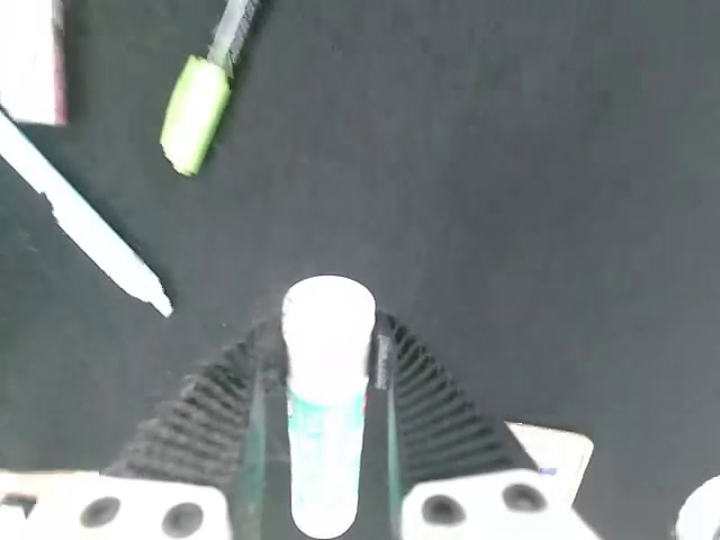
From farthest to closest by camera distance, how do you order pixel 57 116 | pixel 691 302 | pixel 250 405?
pixel 691 302 → pixel 57 116 → pixel 250 405

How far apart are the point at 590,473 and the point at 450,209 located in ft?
0.593

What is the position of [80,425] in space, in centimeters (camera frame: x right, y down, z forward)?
(-13.1, 7.8, 24.6)

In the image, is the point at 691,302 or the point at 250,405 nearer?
the point at 250,405

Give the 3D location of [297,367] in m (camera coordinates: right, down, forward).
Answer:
(-0.013, 0.024, 0.116)

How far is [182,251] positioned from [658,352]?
26.2 cm

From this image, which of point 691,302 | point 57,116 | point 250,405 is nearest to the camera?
point 250,405

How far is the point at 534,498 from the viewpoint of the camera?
0.076 meters

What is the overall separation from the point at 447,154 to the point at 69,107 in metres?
0.168

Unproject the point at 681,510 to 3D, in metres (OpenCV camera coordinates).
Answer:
(0.205, 0.155, 0.318)

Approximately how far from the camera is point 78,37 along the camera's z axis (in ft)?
0.689

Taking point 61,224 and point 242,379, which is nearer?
point 242,379

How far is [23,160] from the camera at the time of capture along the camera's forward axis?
215mm

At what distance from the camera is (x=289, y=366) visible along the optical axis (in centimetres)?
11.7

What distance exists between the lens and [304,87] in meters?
0.228

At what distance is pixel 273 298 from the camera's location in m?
0.248

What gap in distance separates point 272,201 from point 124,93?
0.250 feet

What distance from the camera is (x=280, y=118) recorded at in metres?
0.230

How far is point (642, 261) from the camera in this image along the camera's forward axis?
274mm

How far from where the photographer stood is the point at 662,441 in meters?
0.303

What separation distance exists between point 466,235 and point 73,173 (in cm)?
18.2

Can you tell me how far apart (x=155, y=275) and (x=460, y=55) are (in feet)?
0.568

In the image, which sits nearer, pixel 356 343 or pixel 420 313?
pixel 356 343
